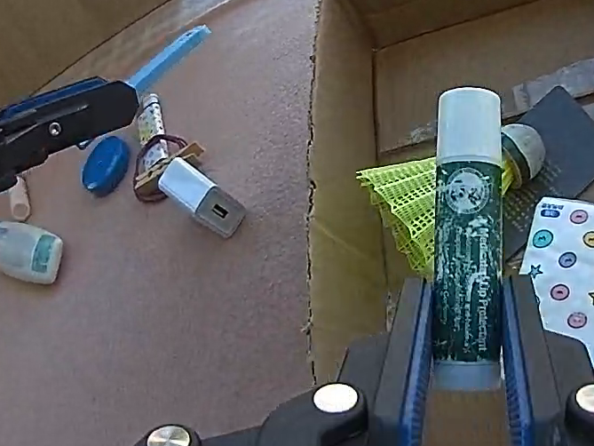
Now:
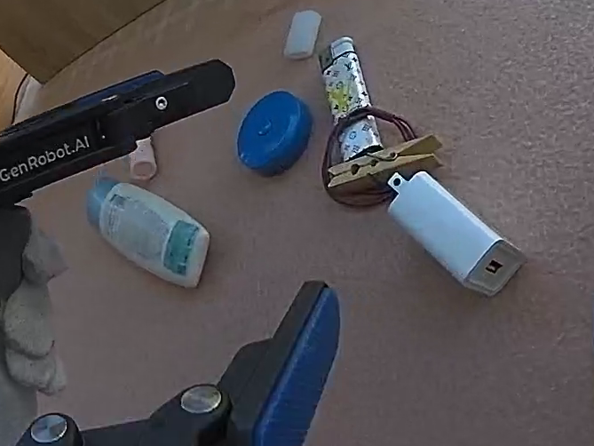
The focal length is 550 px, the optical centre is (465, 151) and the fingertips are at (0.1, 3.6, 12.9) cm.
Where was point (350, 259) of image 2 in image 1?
[148, 238]
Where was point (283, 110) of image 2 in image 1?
[111, 148]
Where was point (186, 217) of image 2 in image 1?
[47, 232]
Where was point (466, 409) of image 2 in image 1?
[213, 318]
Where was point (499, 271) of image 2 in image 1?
[227, 216]
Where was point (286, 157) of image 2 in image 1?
[112, 180]
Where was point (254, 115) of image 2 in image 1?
[93, 155]
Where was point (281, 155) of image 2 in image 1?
[109, 178]
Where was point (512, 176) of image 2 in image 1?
[242, 161]
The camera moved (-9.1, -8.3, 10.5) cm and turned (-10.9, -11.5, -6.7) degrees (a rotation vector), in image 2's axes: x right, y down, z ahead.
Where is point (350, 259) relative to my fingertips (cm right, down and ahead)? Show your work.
In image 1: (148, 238)
Lens distortion: large, but it mostly cancels out here
With the camera's turn undone = (148, 238) rotated by (10.9, 11.5, 6.7) degrees = (281, 102)
Disparity in y = 102 - 259 = -157 px
Pixels from centre = 102 - 151 = -49 px
Depth = (focal length * move down - pixels from centre * move ahead) / disparity = (550 * (-8.3) - (-49) * 10.5) / (-157) = (-4565 - (-514.5)) / (-157) = -4050.5 / (-157) = 25.8 cm
Right of the camera: about -5.6 cm
Down from the camera: about 5.2 cm
From the fingertips = (right, down, depth) - fingertips = (-5.6, 5.2, 25.8) - (0.1, 3.6, 12.9) = (-5.7, 1.6, 12.9) cm
Between the fingers? no
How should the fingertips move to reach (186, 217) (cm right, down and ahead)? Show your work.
In image 1: (47, 232)
Lens distortion: large, but it mostly cancels out here
With the camera's turn undone = (47, 232) rotated by (10.9, 11.5, 6.7) degrees = (200, 86)
Disparity in y = 86 - 217 = -131 px
Pixels from centre = 86 - 151 = -65 px
Depth = (focal length * move down - pixels from centre * move ahead) / disparity = (550 * (-8.3) - (-65) * 10.5) / (-131) = (-4565 - (-682.5)) / (-131) = -3882.5 / (-131) = 29.6 cm
Right of the camera: about -16.7 cm
Down from the camera: about 3.9 cm
From the fingertips = (right, down, depth) - fingertips = (-16.7, 3.9, 29.6) - (0.1, 3.6, 12.9) = (-16.8, 0.3, 16.7) cm
Between the fingers? no
